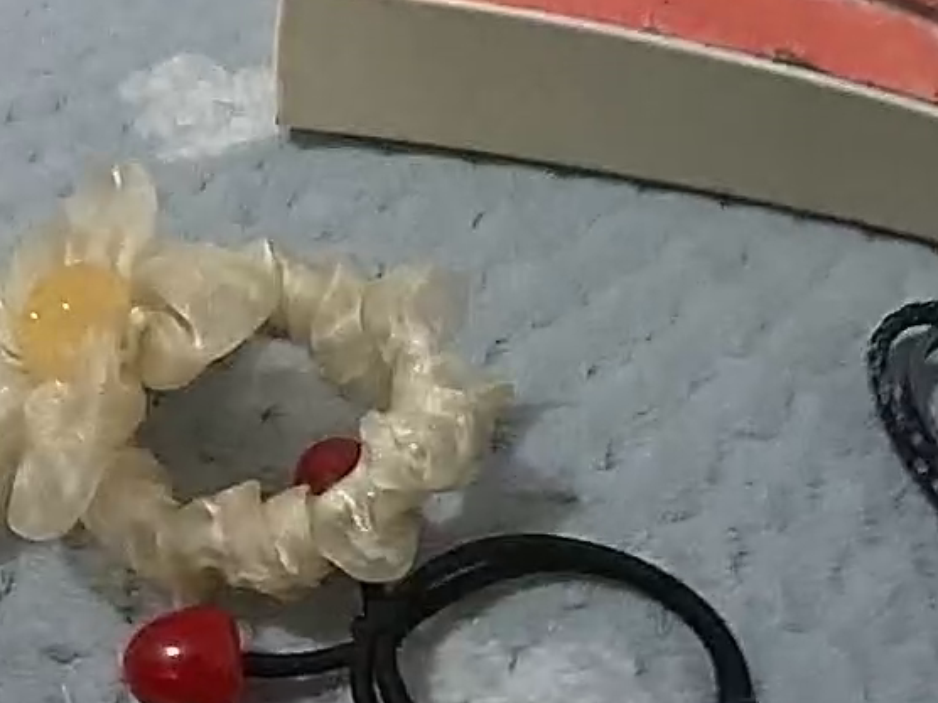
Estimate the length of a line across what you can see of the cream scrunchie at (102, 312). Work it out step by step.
Physical size ≈ 4.9 cm
Edge pixels: (141, 574), (260, 243)
Size in the image = √((260 − 141)² + (574 − 243)²) = 352 px
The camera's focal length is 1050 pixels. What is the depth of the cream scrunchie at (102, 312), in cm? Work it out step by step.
Depth = focal length × physical size ÷ size in the image = 1050 × 4.9 ÷ 352 = 14.6 cm
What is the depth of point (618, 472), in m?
0.17
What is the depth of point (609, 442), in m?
0.17
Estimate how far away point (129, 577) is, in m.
0.14
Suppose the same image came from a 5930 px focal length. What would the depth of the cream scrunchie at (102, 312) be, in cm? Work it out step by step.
Depth = focal length × physical size ÷ size in the image = 5930 × 4.9 ÷ 352 = 82.5 cm
